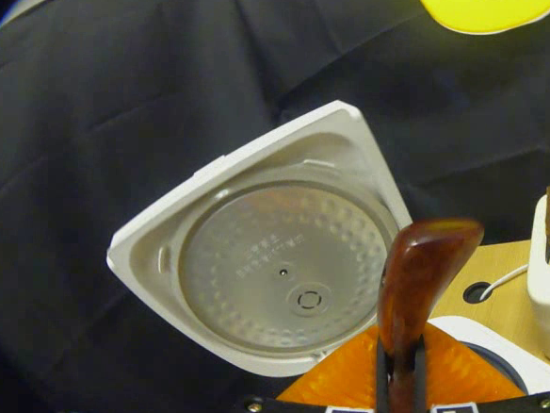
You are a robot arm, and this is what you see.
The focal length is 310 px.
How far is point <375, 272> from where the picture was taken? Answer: 24.1 cm.
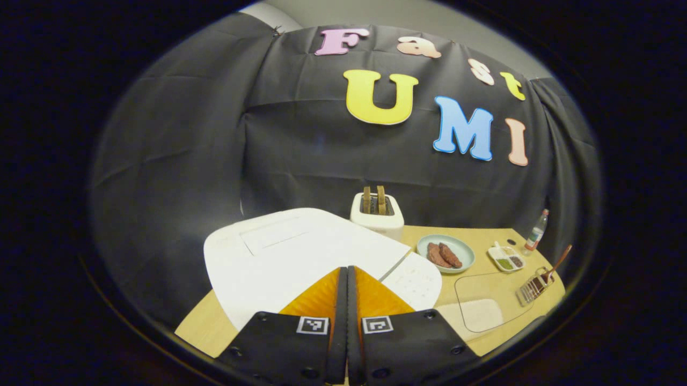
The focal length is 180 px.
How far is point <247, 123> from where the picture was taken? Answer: 77.9 cm.
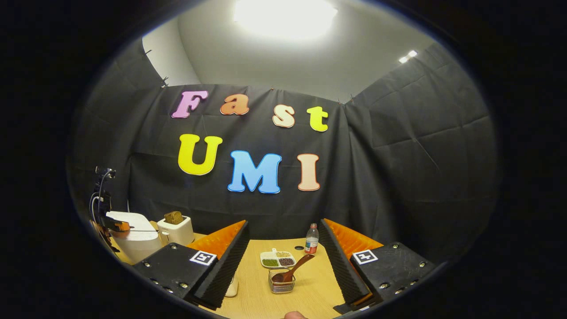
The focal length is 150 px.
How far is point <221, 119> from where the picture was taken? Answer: 94.7 cm.
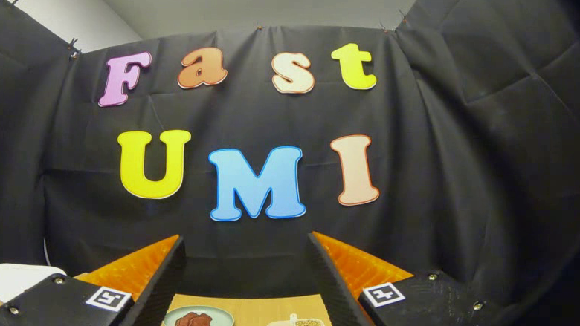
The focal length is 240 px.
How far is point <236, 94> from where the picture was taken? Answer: 92.9 cm.
